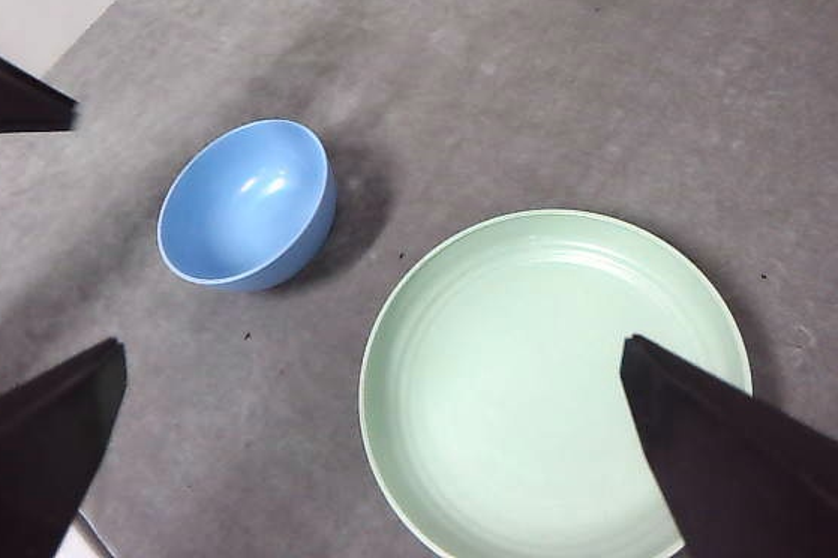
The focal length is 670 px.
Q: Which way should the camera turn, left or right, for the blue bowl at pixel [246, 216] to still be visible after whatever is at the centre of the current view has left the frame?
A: left
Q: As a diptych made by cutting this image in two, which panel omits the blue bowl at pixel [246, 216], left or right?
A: right
